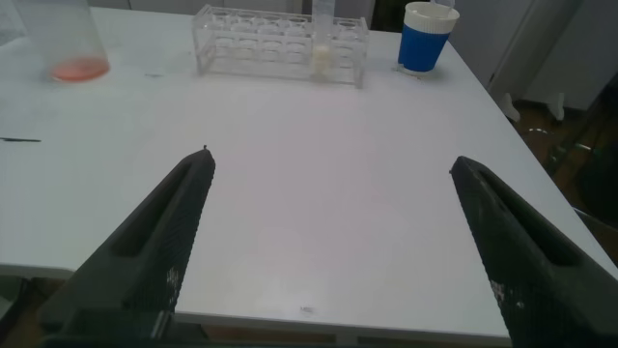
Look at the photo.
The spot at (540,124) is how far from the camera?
165.5 cm

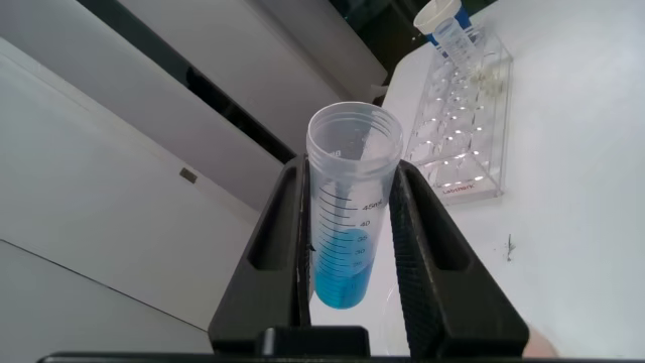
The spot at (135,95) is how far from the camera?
97.1 cm

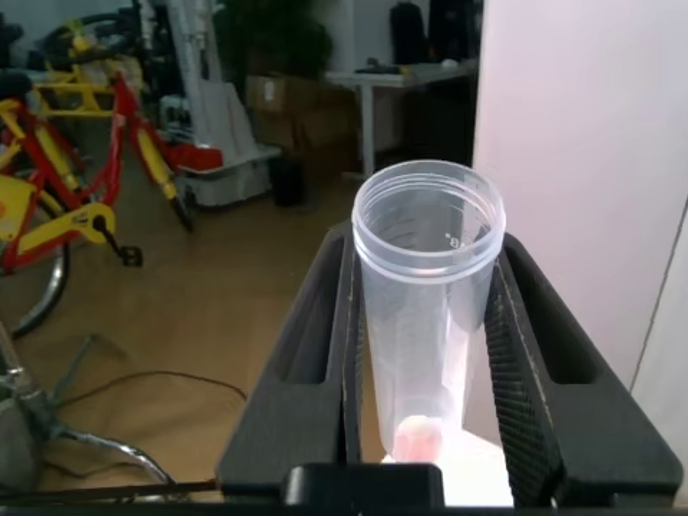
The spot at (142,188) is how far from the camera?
343.6 cm

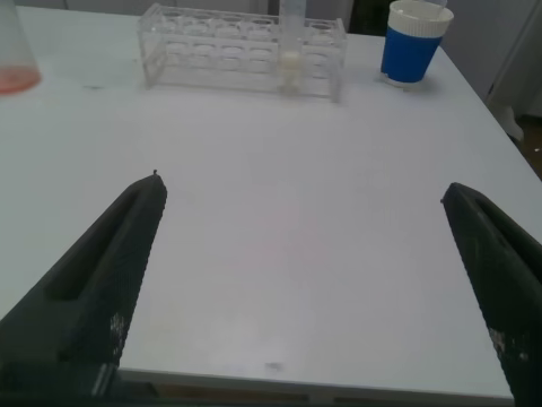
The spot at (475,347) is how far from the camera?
23.3 cm

